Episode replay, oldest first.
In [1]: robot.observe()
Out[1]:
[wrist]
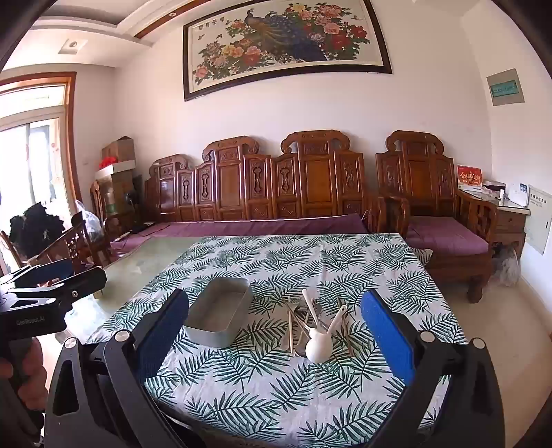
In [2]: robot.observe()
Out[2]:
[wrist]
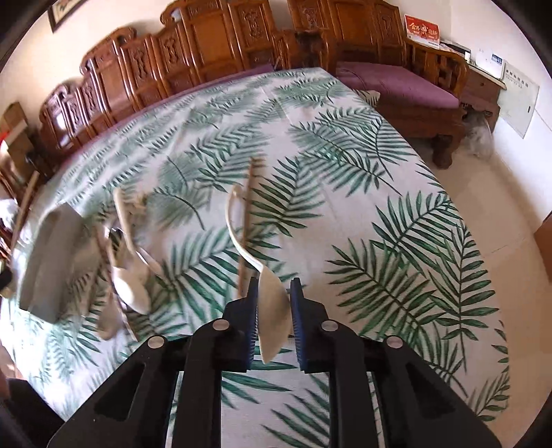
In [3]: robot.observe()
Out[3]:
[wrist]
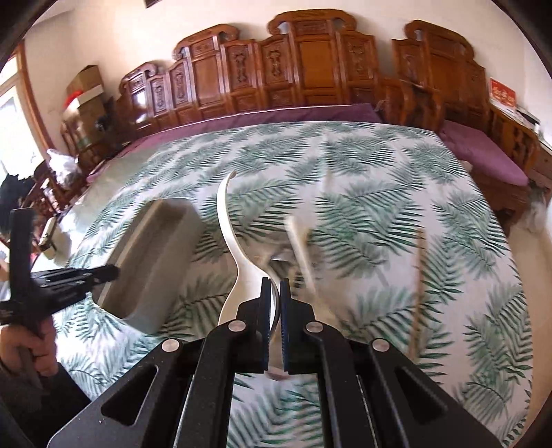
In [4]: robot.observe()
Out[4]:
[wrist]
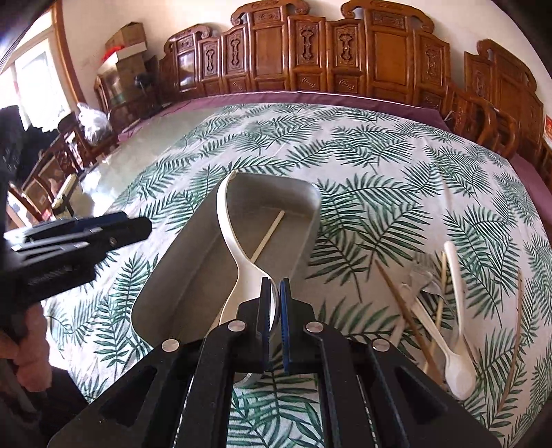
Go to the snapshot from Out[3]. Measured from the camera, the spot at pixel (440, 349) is 0.15 m away.
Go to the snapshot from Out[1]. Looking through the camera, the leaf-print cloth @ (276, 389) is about 0.30 m away.
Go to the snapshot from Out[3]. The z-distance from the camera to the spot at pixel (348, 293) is 0.22 m.
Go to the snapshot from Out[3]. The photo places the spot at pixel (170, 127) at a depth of 1.34 m.
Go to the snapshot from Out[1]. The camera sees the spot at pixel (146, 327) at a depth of 0.07 m.
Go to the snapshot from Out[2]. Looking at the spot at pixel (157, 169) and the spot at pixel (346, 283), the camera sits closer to the spot at pixel (346, 283).
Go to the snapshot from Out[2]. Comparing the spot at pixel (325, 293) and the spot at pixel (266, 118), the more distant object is the spot at pixel (266, 118).
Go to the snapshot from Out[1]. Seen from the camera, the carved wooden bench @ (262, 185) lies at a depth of 1.62 m.
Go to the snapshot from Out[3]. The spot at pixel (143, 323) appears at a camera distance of 0.20 m.
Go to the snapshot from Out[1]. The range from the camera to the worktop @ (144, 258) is 0.88 m.
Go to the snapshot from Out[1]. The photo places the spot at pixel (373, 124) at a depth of 1.33 m.
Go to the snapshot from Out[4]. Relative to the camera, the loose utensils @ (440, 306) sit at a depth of 0.16 m.
